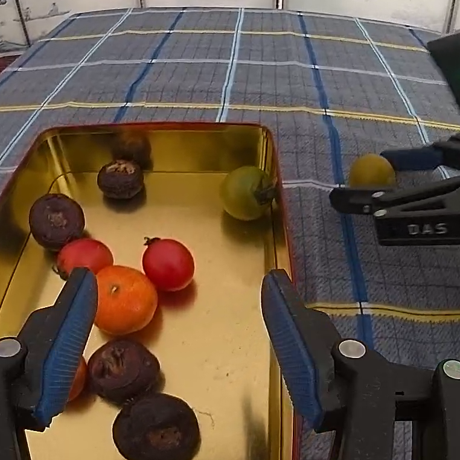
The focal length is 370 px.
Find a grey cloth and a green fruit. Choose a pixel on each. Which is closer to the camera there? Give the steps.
Grey cloth: pixel (338, 90), depth ≈ 37.5 cm
Green fruit: pixel (247, 193), depth ≈ 23.6 cm
Depths: 23.6 < 37.5
Answer: green fruit
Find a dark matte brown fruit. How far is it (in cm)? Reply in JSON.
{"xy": [157, 430], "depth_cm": 13.4}
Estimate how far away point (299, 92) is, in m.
0.376
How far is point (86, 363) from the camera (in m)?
0.178
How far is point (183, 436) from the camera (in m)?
0.135
